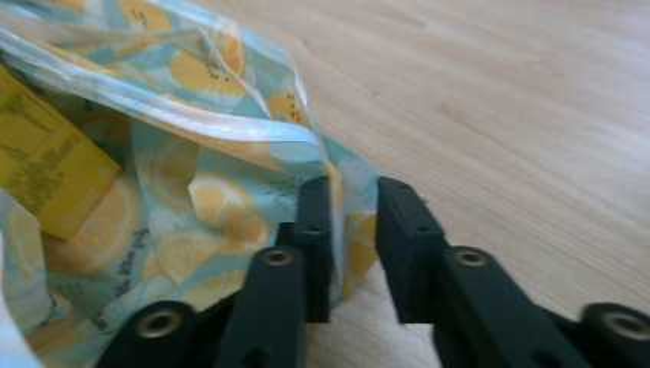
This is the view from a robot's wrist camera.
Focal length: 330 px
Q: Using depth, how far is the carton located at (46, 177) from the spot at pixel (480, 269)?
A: Approximately 154 mm
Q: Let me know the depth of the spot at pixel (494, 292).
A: Approximately 59 mm
